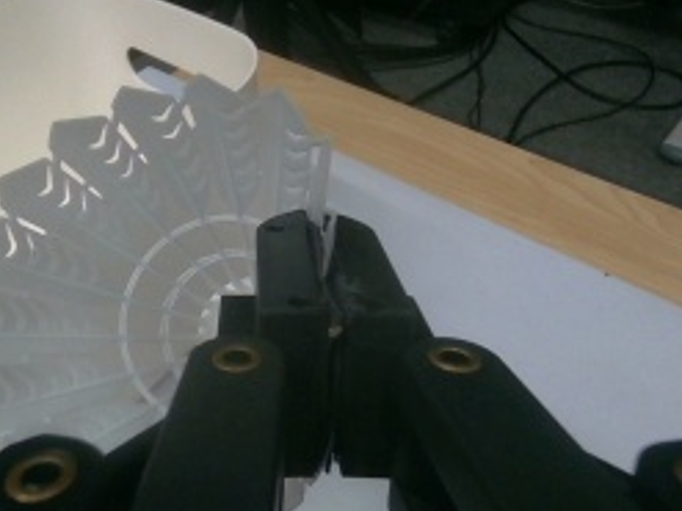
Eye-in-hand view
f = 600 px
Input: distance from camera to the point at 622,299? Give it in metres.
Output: I'd say 0.357 m.
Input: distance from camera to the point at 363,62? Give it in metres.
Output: I'd say 1.520 m.
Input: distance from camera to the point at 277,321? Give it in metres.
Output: I'd say 0.079 m.
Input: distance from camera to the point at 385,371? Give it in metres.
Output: I'd say 0.080 m.
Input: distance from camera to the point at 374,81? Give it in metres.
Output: I'd say 1.480 m.
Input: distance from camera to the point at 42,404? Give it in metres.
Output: I'd say 0.135 m.
